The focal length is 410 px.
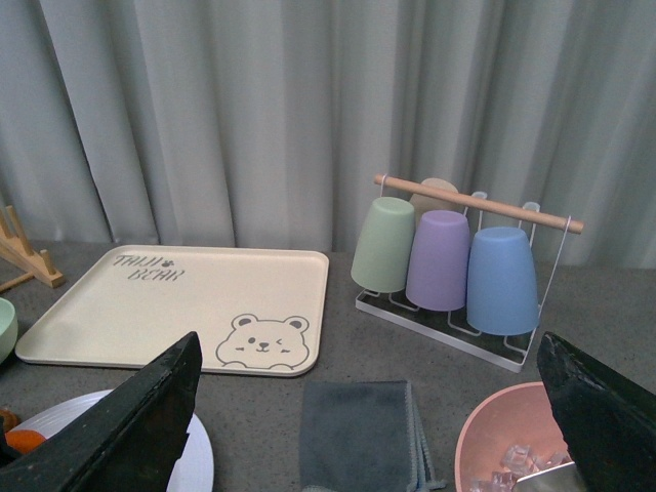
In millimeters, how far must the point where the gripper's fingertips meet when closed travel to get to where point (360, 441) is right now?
339

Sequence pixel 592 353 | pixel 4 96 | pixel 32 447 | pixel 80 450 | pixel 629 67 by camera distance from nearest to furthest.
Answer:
1. pixel 80 450
2. pixel 32 447
3. pixel 592 353
4. pixel 629 67
5. pixel 4 96

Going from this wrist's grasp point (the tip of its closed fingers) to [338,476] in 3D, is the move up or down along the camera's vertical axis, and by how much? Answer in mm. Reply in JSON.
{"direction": "down", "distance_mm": 181}

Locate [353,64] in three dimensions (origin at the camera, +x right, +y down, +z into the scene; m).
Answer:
(0.036, -0.272, 0.592)

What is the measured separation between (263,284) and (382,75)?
0.357 metres

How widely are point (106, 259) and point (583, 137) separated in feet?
2.622

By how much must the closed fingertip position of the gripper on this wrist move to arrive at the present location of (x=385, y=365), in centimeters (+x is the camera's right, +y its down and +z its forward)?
(6.2, 11.7, 39.7)

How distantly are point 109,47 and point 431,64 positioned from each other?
46.8cm

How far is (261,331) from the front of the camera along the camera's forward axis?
0.541 meters

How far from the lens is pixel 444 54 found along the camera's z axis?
588 mm

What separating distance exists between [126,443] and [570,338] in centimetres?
59.8

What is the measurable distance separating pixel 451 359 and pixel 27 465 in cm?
49.9

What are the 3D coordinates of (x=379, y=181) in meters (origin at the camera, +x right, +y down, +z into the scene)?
(0.071, -0.096, 0.568)

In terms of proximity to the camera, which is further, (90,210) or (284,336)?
(90,210)

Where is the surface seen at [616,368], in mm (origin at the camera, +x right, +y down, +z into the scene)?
(353, 144, 496)

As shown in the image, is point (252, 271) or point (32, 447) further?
point (252, 271)

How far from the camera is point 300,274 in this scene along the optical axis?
0.665 metres

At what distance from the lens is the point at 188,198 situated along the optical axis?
0.683 meters

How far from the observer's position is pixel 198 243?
28.85 inches

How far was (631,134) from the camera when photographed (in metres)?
0.597

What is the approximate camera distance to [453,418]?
1.413ft

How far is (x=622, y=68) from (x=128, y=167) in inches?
29.74

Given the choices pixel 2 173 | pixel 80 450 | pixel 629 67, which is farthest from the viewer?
pixel 2 173

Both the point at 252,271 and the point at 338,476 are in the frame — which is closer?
the point at 338,476

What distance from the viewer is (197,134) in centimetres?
62.5

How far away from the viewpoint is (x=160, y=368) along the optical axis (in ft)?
0.274

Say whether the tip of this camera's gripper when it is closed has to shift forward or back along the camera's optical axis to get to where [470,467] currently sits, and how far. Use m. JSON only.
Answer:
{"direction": "forward", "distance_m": 0.220}
